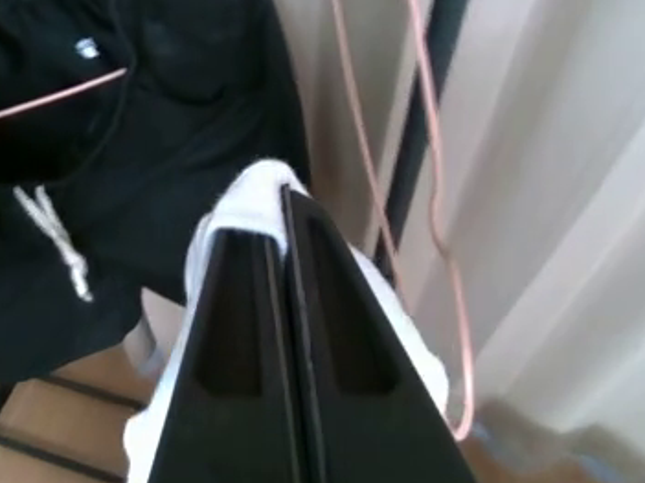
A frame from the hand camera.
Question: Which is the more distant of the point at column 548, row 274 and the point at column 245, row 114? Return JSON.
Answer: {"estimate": "point at column 548, row 274"}

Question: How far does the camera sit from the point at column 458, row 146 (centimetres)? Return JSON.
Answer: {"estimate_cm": 76.3}

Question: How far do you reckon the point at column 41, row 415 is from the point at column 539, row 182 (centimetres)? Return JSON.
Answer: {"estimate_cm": 118.5}

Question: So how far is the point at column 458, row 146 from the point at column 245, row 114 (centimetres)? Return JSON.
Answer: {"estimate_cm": 28.0}

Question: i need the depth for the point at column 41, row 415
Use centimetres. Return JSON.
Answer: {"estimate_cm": 132.8}

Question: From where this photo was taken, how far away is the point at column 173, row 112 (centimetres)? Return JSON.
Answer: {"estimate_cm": 55.9}

